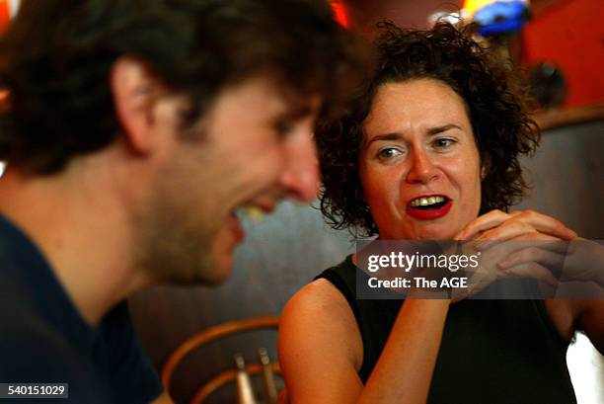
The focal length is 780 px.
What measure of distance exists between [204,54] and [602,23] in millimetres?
3037

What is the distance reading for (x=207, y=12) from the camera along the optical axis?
0.79 metres

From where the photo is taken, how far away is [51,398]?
0.73 meters

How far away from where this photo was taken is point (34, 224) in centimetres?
78

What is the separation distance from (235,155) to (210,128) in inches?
1.5

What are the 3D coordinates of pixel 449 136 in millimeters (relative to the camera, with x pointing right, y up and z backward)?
(245, 108, -1291)

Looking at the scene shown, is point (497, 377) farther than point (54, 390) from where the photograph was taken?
Yes

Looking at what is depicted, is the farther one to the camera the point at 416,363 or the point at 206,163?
the point at 416,363

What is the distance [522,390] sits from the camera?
3.95ft

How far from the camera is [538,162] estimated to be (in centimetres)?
207

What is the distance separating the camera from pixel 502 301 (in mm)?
1301

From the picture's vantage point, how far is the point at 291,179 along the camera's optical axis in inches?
33.2

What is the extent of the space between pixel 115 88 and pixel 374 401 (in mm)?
573

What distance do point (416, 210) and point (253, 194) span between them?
0.49m

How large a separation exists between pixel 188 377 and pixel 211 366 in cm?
6

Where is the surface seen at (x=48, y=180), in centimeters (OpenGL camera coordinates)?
(-26, 2, -79)

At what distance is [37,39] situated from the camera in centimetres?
81

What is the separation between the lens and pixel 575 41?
3674 millimetres

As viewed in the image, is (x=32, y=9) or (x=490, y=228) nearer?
(x=32, y=9)

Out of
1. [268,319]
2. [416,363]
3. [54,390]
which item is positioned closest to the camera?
[54,390]

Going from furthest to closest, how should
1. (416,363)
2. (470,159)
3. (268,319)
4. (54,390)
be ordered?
(268,319)
(470,159)
(416,363)
(54,390)

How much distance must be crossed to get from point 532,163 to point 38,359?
1.60 m

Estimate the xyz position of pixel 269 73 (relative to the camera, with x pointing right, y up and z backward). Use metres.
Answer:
(-0.03, 0.13, -0.81)
